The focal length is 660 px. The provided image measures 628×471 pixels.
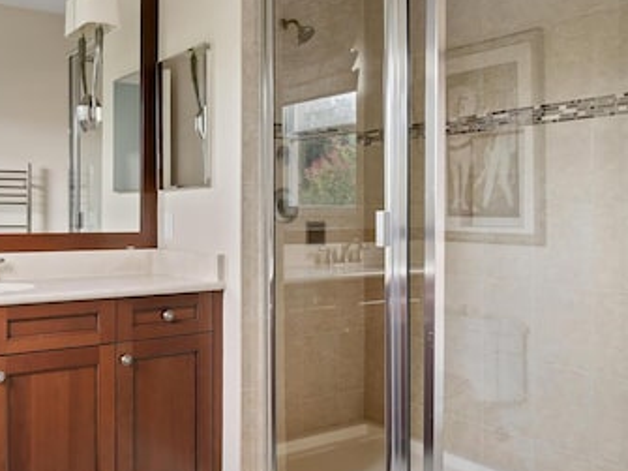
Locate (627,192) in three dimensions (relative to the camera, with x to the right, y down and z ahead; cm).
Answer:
(113, -16, 255)

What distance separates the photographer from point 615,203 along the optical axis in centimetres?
253

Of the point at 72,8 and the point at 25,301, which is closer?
the point at 25,301

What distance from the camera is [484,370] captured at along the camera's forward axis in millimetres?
2239

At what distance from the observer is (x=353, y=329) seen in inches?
90.9

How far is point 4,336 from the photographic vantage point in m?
2.00

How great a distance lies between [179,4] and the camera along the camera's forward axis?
275 centimetres

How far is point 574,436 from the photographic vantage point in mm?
2511

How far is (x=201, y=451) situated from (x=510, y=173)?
150 centimetres

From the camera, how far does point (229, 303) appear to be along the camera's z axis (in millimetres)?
2506

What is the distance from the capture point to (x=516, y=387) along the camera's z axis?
7.82 ft

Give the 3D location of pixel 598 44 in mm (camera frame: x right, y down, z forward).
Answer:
(1004, -681, 2495)

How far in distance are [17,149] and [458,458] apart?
1.94 meters

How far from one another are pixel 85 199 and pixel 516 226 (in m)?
1.67

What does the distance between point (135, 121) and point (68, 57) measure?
0.38 m

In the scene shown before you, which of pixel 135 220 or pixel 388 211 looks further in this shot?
pixel 135 220

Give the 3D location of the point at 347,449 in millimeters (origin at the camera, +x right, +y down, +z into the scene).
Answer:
(115, 765, 2401)

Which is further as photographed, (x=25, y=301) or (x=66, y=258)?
(x=66, y=258)

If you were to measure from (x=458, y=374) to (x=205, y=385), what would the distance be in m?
0.96

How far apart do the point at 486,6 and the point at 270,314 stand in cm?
129

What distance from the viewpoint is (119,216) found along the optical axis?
278 cm
